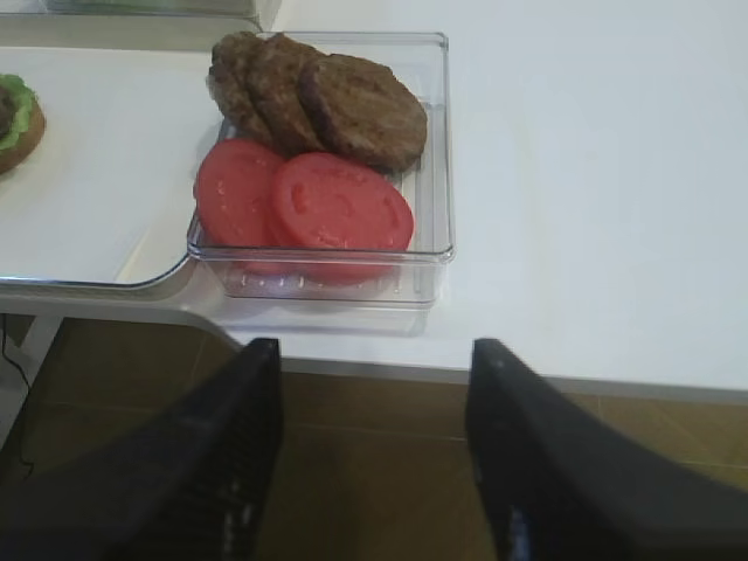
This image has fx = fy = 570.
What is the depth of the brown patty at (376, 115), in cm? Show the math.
Actual span ≈ 8.8 cm
Endpoints: (298, 89), (426, 132)
Apparent span = √((426 - 298)² + (132 - 89)²) = 135 px
Depth = focal length · actual span / apparent span = 570 · 8.8 / 135 = 37.2 cm
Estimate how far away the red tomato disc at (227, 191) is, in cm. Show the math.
Actual span ≈ 4.1 cm
Endpoints: (195, 188), (267, 195)
Apparent span = √((267 - 195)² + (195 - 188)²) = 72 px
Depth = focal length · actual span / apparent span = 570 · 4.1 / 72 = 32.5 cm
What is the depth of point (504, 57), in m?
0.45
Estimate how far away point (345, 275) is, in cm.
29.5
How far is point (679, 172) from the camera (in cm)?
37.6
